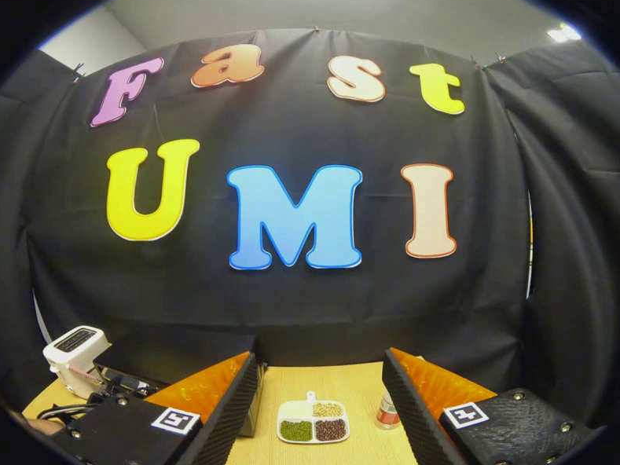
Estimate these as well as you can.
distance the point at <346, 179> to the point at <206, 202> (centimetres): 36.5
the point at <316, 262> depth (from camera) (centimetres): 62.1
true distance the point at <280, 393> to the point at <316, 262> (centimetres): 40.3
